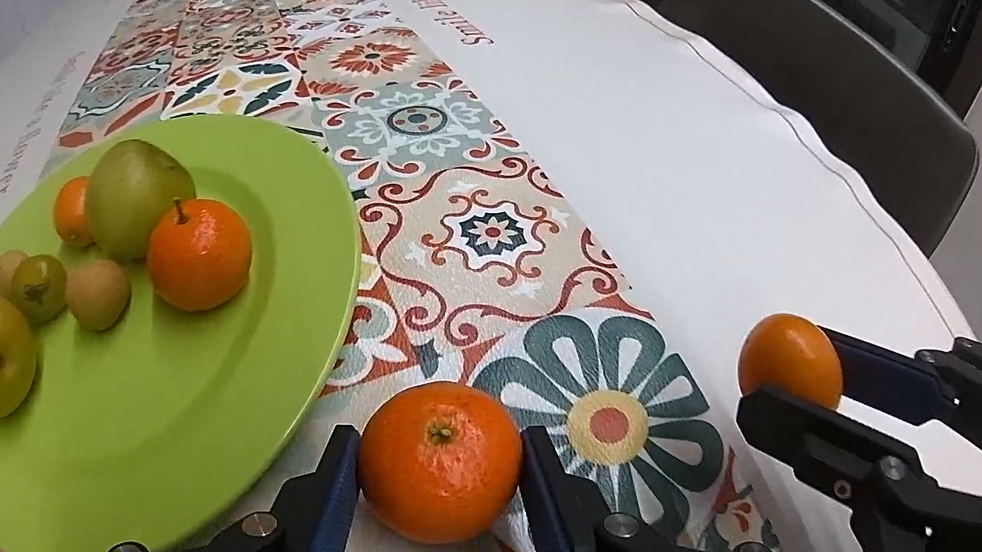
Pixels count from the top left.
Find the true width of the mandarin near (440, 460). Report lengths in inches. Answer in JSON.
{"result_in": 1.6}
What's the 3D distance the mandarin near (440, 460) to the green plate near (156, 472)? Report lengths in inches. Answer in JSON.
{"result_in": 3.5}
